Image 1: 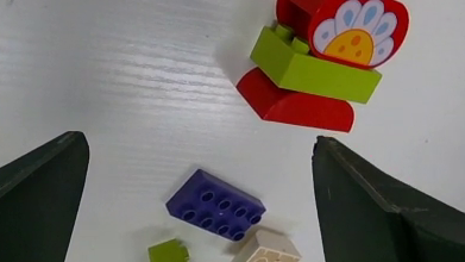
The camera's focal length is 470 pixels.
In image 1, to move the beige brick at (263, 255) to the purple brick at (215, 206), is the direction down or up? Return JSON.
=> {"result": "up"}
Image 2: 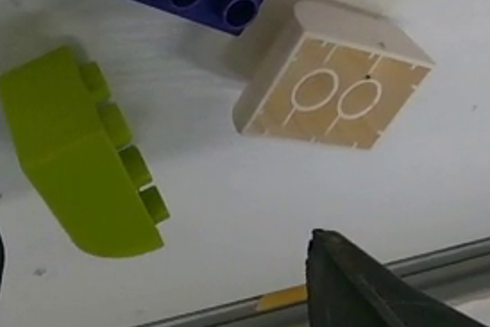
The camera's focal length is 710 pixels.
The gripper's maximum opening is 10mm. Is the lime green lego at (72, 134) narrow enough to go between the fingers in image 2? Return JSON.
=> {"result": false}
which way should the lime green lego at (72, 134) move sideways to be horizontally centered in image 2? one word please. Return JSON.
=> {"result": "right"}
